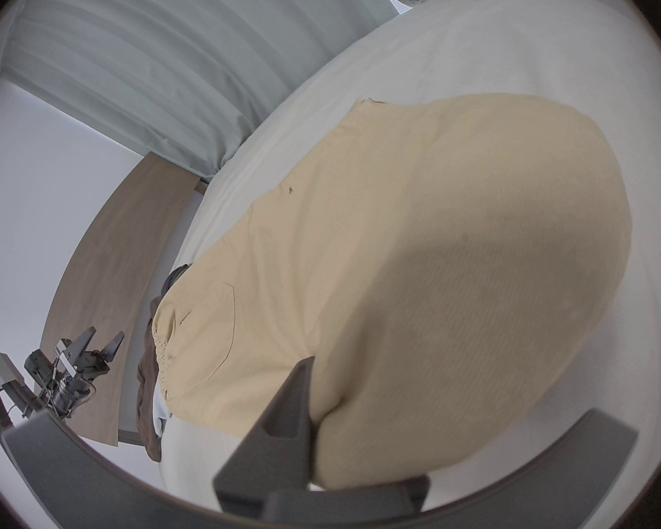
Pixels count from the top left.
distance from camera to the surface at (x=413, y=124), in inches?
5.9 inches.
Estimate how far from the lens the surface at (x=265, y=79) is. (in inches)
27.7 inches.
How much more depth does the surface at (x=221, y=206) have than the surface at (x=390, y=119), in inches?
13.1 inches.
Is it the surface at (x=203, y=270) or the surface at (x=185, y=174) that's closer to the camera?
The surface at (x=203, y=270).
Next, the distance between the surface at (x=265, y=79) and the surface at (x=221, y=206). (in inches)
30.0 inches.
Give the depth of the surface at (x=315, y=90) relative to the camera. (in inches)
17.3 inches.
